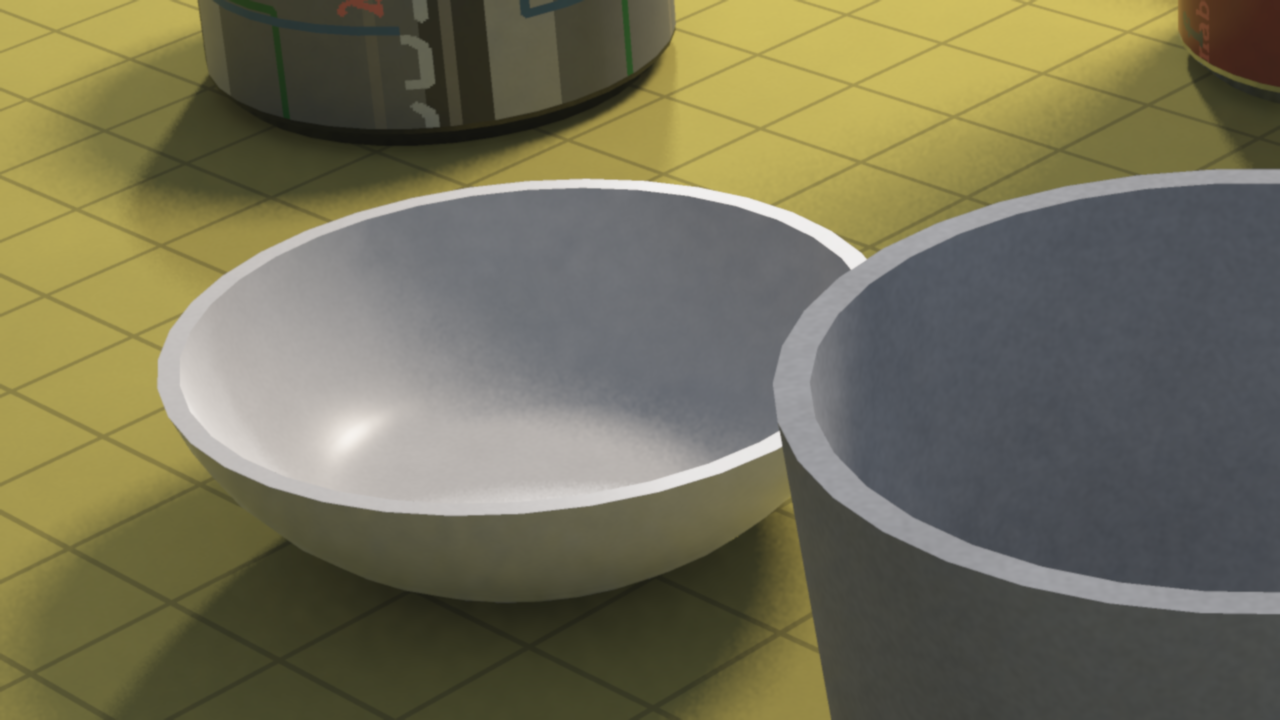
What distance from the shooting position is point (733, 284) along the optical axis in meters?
0.530

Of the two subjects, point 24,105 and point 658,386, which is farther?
point 24,105

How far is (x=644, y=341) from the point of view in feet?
1.756

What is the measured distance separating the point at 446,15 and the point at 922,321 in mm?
306

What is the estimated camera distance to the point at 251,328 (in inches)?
20.49

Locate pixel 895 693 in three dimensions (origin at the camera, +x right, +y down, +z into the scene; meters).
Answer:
(0.020, 0.026, 0.285)

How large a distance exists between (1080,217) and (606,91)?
0.314m

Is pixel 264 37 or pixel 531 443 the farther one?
pixel 264 37

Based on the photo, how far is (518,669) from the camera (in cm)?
47.6

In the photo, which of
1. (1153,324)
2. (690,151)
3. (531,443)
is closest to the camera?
(1153,324)

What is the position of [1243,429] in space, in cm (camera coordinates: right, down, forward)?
(5.5, 0.6, 33.4)

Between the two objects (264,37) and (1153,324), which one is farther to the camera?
(264,37)

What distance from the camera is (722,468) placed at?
46.1 cm

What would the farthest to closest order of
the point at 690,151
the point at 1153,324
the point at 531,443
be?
the point at 690,151 > the point at 531,443 > the point at 1153,324

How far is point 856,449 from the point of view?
0.313 metres

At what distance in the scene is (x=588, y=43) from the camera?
0.628 meters

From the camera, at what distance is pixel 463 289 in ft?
1.771

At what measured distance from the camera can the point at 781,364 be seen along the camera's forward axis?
0.987ft

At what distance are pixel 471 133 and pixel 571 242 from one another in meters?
0.091

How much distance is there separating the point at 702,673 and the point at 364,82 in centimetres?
18.2

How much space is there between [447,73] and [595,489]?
0.132 m

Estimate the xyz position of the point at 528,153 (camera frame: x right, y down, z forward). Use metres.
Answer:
(-0.019, -0.035, 0.624)

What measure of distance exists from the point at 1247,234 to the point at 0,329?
0.966ft
